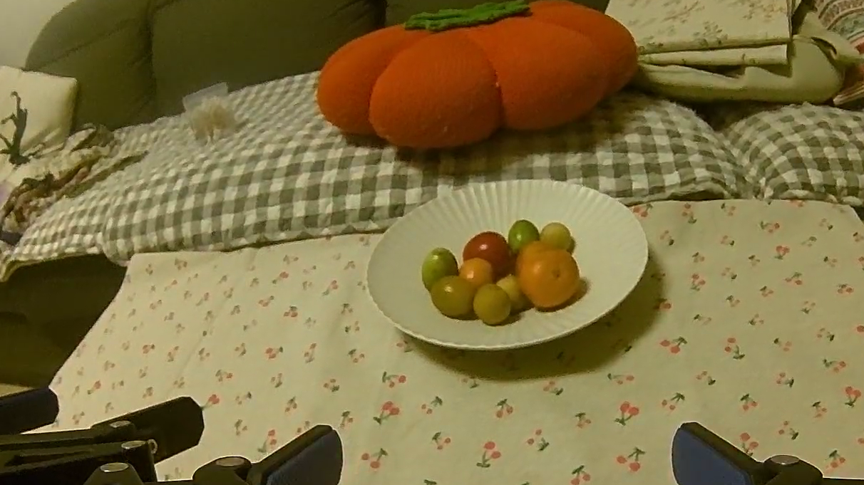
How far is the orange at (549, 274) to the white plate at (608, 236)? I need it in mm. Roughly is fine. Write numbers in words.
eighty-four millimetres
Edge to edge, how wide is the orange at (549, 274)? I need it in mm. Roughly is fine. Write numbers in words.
forty-one millimetres
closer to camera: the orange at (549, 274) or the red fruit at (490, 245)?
the orange
